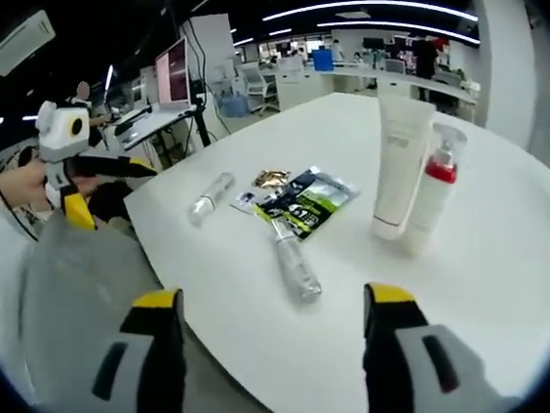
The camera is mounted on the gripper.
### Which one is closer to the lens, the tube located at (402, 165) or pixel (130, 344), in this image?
pixel (130, 344)

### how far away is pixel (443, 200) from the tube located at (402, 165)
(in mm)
61 millimeters

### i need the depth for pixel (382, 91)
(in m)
1.791 meters

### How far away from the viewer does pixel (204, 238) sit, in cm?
31.3 centimeters

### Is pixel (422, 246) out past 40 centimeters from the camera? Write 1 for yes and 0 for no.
0

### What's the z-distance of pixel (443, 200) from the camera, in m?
0.163 meters

